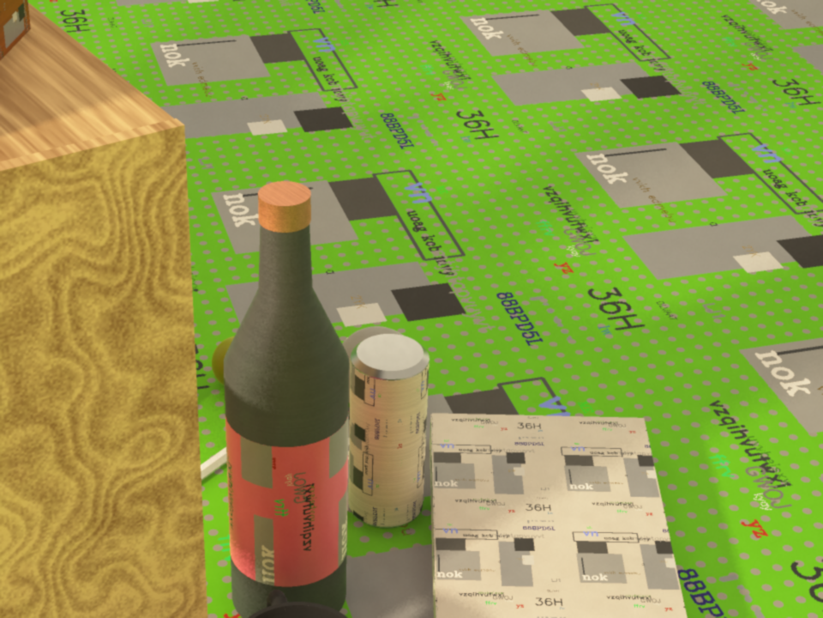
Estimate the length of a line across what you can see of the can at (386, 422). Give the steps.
Actual span ≈ 13.9 cm
Edges: (382, 527), (391, 334)
Span in the image = √((391 − 382)² + (527 − 334)²) = 193 px
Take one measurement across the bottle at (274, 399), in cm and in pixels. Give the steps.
Actual span ≈ 7.4 cm
Edges: (225, 399), (348, 399)
Span in the image = 348 − 225 = 123 px
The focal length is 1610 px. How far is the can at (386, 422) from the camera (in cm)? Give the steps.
Distance = focal length × actual span / span in the image = 1610 × 13.9 / 193 = 116.0 cm
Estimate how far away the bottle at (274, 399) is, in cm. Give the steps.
Distance = focal length × actual span / span in the image = 1610 × 7.4 / 123 = 96.9 cm
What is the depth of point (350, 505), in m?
1.144
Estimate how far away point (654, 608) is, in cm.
103.6
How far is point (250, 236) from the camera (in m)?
1.482
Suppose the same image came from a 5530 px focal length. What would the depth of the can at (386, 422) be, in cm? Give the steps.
Distance = focal length × actual span / span in the image = 5530 × 13.9 / 193 = 398.3 cm
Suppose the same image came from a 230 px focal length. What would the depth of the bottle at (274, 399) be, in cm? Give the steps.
Distance = focal length × actual span / span in the image = 230 × 7.4 / 123 = 13.8 cm
